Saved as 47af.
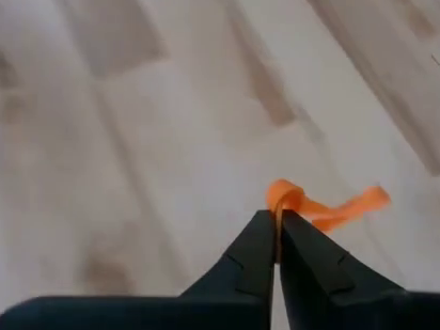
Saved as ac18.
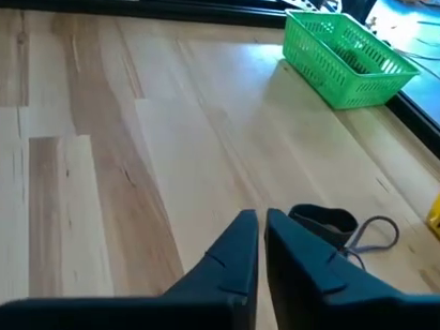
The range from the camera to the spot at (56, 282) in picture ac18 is 203 mm.
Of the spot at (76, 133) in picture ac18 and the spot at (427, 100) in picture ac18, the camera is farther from the spot at (427, 100) in picture ac18.
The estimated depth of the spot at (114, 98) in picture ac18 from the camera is 330 mm.
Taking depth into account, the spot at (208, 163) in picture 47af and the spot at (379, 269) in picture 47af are 88 mm apart.
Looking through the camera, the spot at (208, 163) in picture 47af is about 161 mm away.
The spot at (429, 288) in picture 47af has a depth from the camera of 139 mm.
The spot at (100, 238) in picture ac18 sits 228 mm from the camera.
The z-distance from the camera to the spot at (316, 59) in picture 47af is 178 mm.
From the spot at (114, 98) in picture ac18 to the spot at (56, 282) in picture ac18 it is 181 mm.
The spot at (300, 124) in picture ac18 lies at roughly 370 mm from the camera.
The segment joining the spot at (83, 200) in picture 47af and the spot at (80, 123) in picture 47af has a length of 38 mm.
